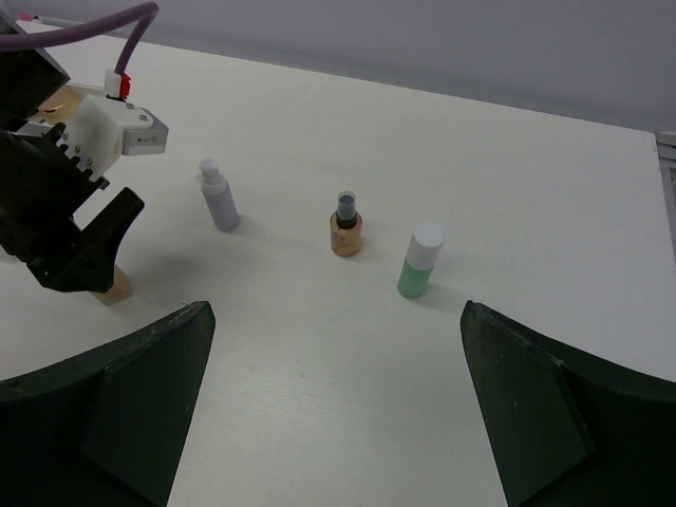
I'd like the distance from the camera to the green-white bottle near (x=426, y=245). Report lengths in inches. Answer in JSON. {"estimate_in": 14.9}
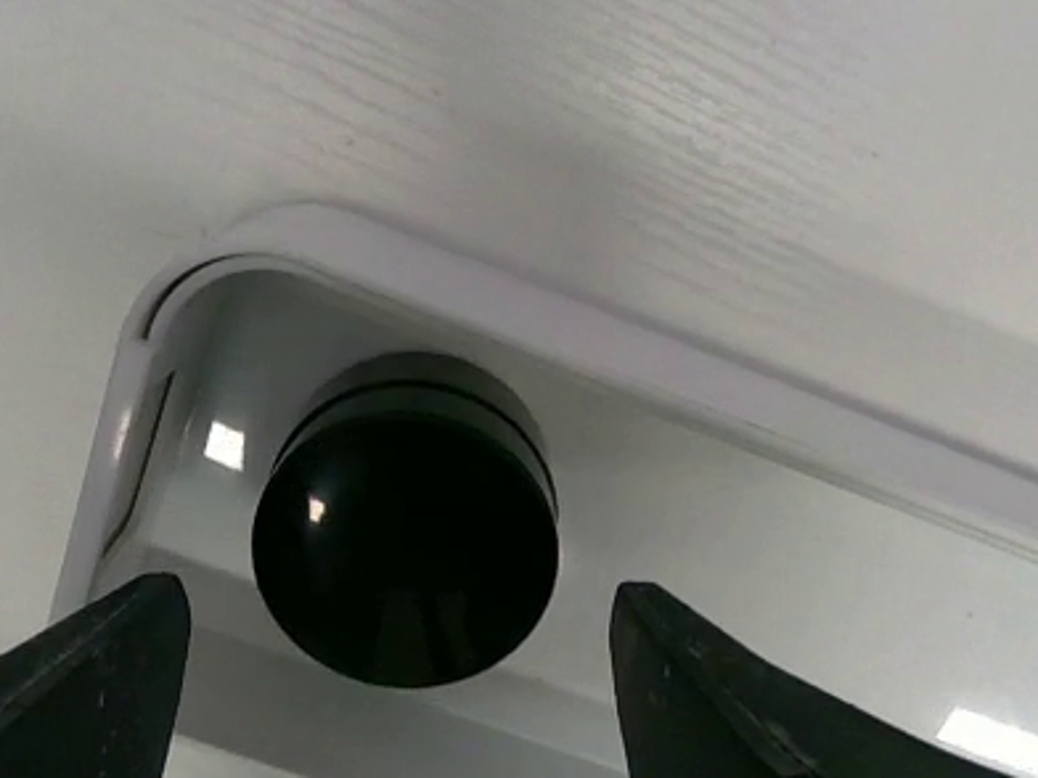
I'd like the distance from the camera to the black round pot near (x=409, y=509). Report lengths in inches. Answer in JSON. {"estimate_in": 5.8}
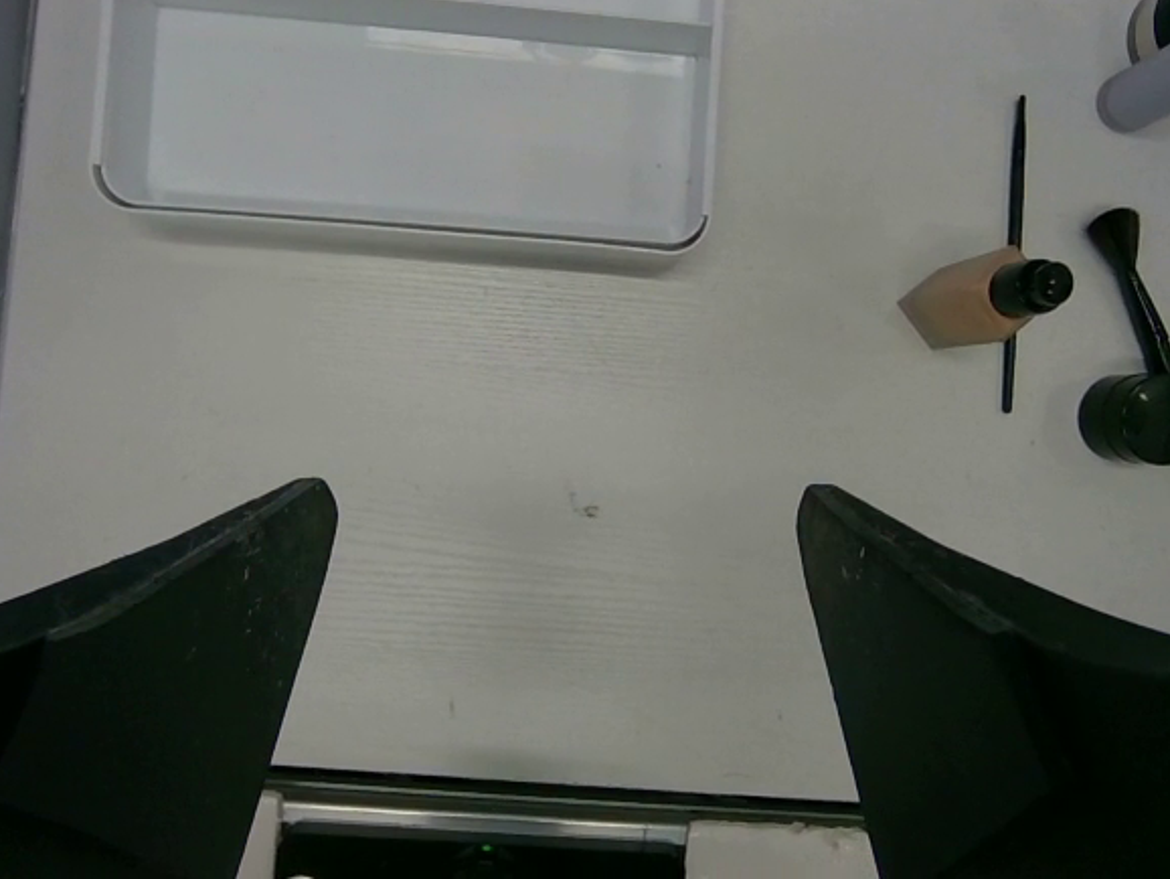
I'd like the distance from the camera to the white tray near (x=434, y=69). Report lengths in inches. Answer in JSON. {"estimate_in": 14.9}
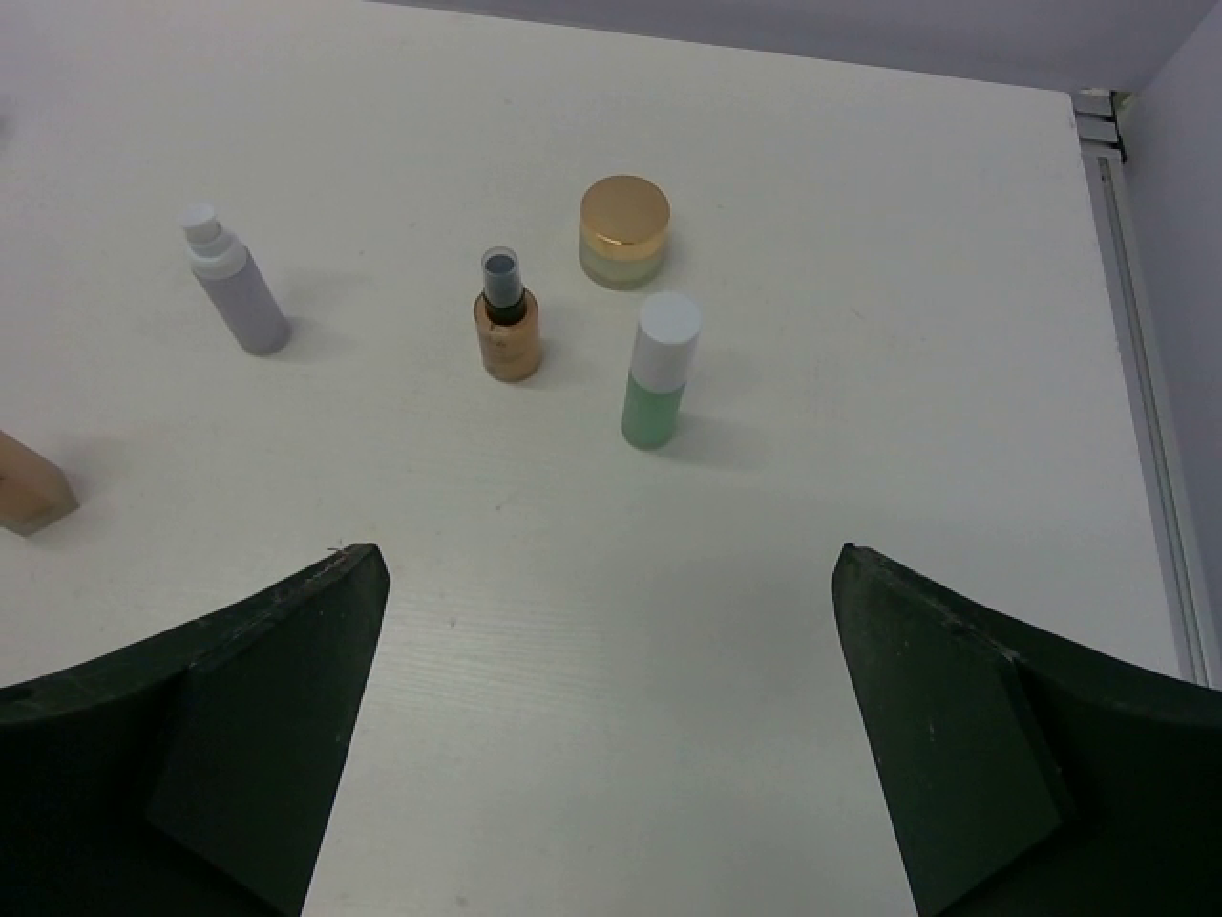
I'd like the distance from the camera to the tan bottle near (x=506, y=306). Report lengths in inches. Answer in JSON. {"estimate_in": 15.7}
